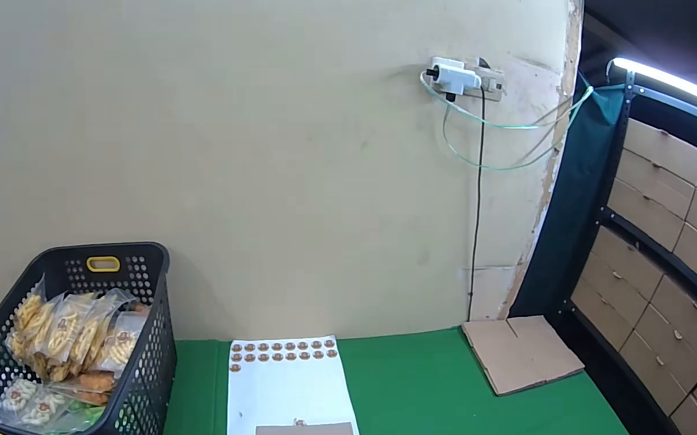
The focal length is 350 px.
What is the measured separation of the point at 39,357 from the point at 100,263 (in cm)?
30.7

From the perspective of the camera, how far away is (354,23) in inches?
28.52

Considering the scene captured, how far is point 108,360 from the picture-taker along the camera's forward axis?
1.854 feet

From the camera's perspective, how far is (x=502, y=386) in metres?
0.885

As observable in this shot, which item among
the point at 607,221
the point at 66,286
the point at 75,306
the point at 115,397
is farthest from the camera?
the point at 607,221

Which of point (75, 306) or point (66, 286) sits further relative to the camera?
point (66, 286)

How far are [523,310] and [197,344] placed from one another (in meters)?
1.150

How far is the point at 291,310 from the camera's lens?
3.164 ft

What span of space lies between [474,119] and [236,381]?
898 mm

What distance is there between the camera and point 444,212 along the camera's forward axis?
92.8cm

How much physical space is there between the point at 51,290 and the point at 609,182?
172.7 cm

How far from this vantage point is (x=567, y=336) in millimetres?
1081

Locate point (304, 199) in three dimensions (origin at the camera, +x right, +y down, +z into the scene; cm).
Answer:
(-10.6, -4.5, 85.1)

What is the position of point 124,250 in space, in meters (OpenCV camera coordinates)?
(-0.556, 0.072, 0.747)

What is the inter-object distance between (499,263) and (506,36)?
2.305 feet

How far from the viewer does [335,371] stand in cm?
90.4

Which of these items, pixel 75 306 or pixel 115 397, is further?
pixel 75 306

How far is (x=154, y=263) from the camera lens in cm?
76.2

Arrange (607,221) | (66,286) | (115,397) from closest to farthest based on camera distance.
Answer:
(115,397) < (66,286) < (607,221)

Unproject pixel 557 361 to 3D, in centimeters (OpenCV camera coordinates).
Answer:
(75.5, 48.0, 100.4)

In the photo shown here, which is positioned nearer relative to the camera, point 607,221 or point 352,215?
point 352,215

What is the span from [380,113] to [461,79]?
204mm

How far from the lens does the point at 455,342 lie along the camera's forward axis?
1.071 m
